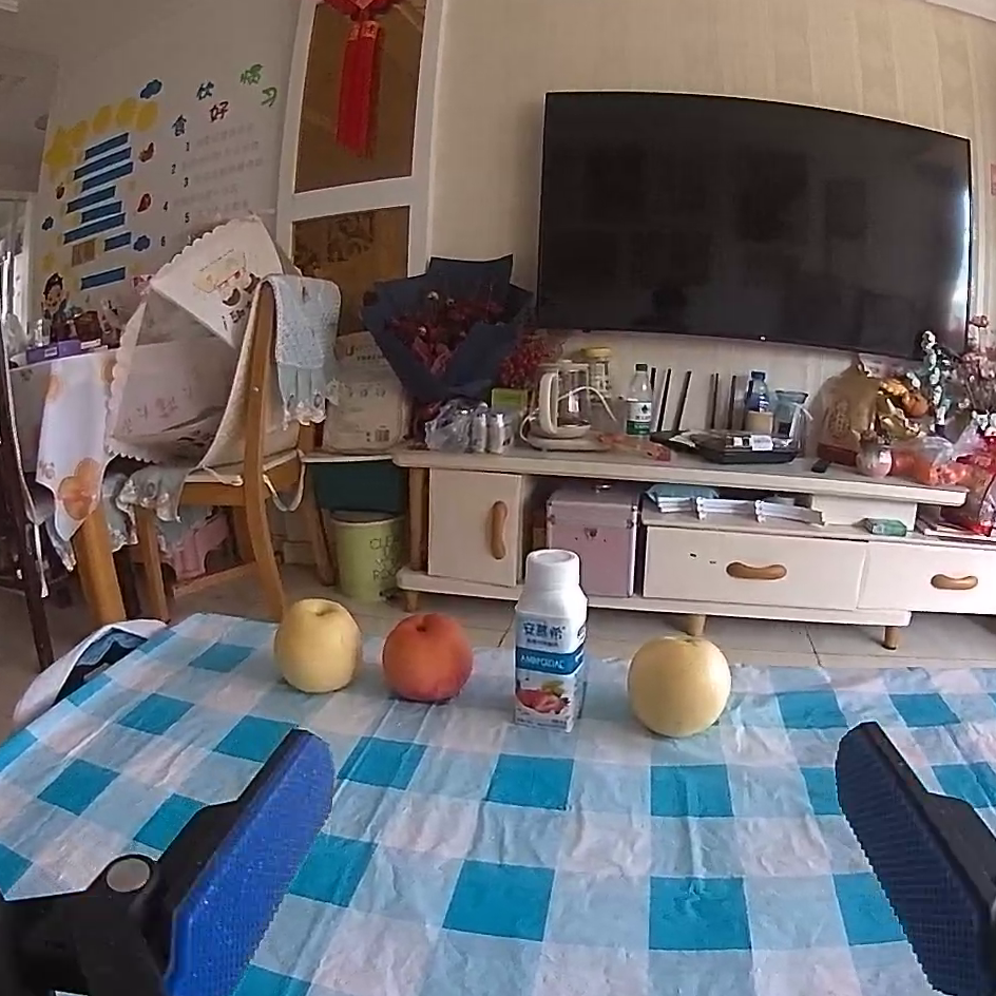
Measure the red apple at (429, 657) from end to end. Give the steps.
Actual size: about 7.6 cm
Endpoints: (382, 657), (472, 657)
Size in pixels = 472 - 382 = 90 px
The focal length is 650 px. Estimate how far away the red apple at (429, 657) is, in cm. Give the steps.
Depth = focal length * actual size / size in pixels = 650 * 7.6 / 90 = 54.9 cm
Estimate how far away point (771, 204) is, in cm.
152.1
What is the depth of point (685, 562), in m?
1.571
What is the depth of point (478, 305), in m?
1.629
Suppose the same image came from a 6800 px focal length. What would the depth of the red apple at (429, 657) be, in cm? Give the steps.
Depth = focal length * actual size / size in pixels = 6800 * 7.6 / 90 = 574.2 cm
